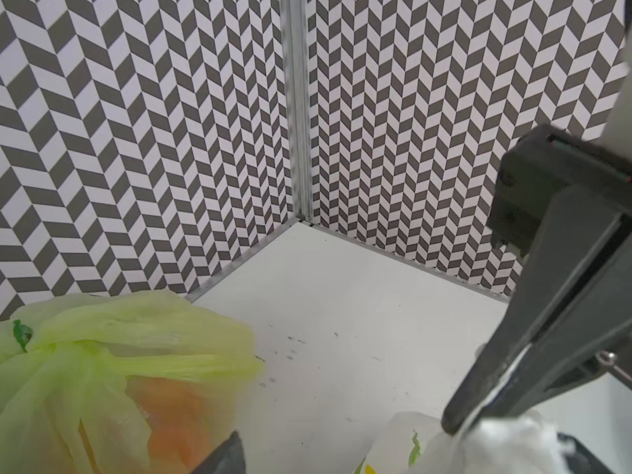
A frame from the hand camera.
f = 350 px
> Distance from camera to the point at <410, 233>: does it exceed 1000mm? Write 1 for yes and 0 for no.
0
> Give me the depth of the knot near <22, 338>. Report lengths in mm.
The depth is 309mm.
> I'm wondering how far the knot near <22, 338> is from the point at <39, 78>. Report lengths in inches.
Somewhere around 9in.
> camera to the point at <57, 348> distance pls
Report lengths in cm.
Around 31cm.
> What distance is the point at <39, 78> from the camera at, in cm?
40cm or so.
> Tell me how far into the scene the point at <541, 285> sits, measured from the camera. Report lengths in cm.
Close to 9cm.
